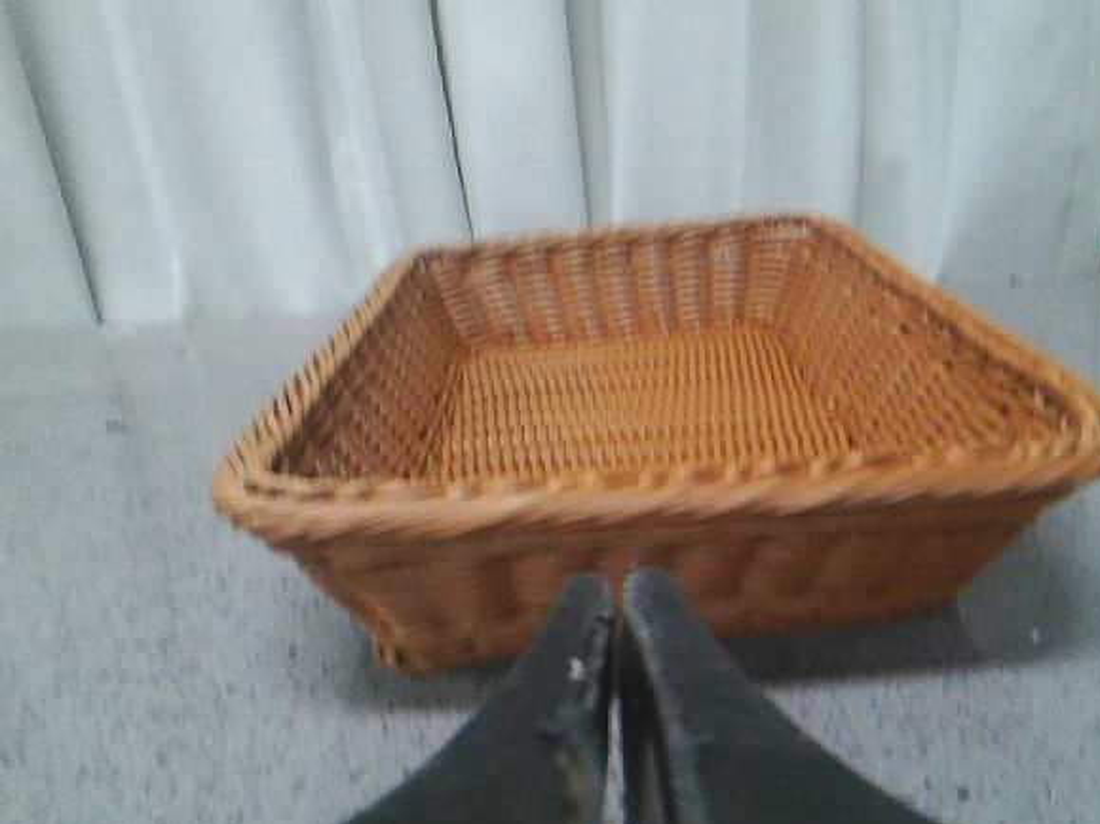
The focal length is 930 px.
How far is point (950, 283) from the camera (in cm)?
64.8
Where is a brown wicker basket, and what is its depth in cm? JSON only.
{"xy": [736, 403], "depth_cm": 42.2}
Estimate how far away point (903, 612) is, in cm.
27.8
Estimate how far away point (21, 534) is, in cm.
37.4
